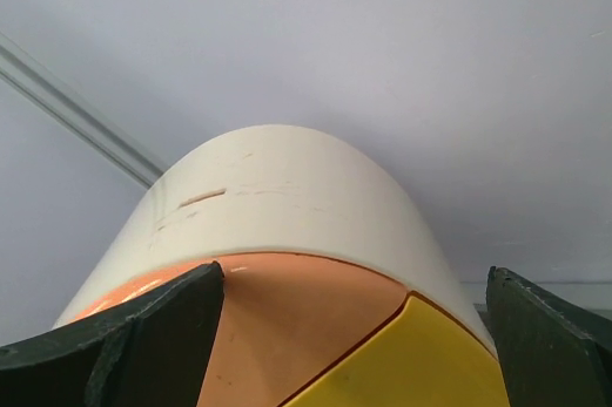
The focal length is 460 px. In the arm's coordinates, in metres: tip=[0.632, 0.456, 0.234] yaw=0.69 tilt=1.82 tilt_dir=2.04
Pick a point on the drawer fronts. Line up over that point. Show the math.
Drawer fronts: pixel (369, 401)
Going straight down, the gripper lands at: (378, 306)
Offset right in the image ≈ -0.031 m
Offset up in the image ≈ -0.004 m
Image right, in the arm's axes = (cos(yaw), sin(yaw)) = (cos(0.69), sin(0.69)) = (0.771, 0.637)
Image up, in the arm's axes = (-sin(yaw), cos(yaw)) = (-0.637, 0.771)
Move = offset right · image right + offset up · image up = -0.031 · (0.771, 0.637) + (-0.004) · (-0.637, 0.771) = (-0.021, -0.023) m
Goal = tip + move = (0.632, 0.456) + (-0.021, -0.023) = (0.611, 0.433) m
Length of the move = √((-0.021)² + (-0.023)²) = 0.031 m
Lined up before moving (within 0.02 m)? 0.031 ≥ 0.02, so no
